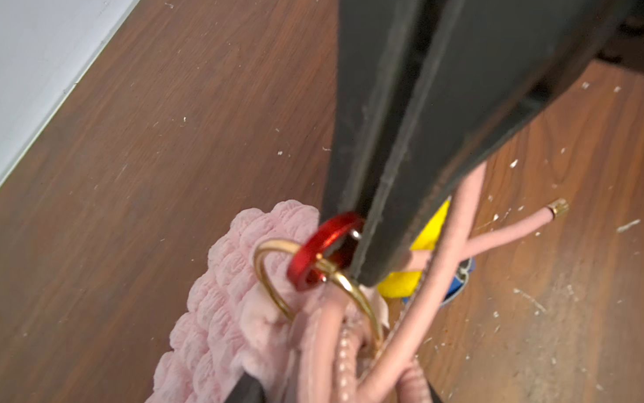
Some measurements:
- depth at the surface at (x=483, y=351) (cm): 20.3
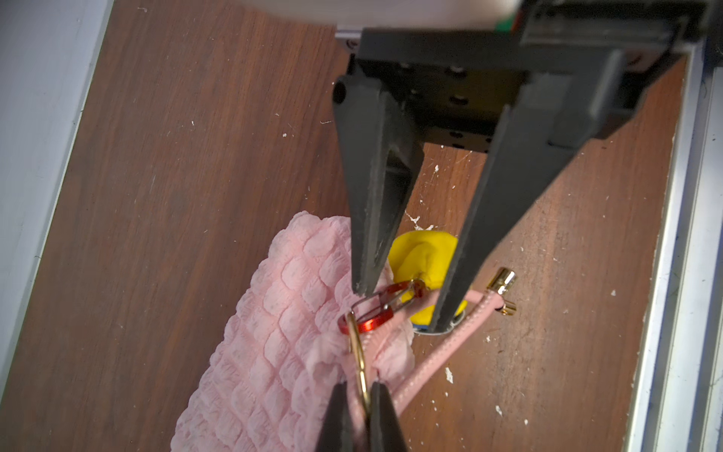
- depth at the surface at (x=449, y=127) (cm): 10.9
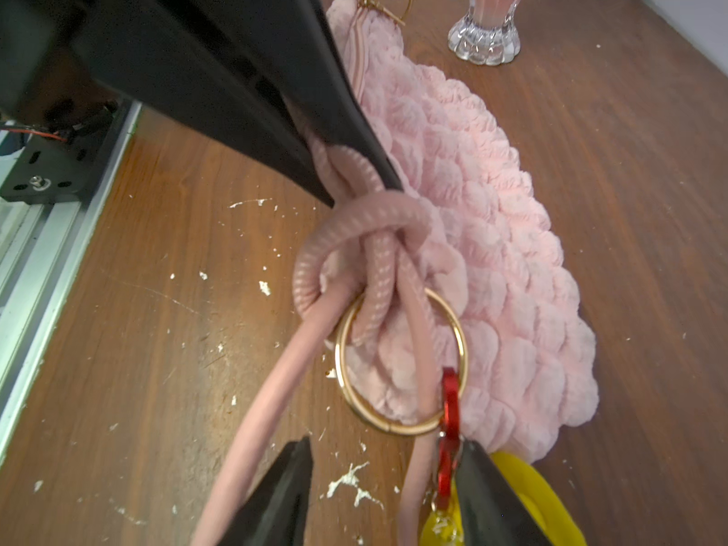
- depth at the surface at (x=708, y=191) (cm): 31.2
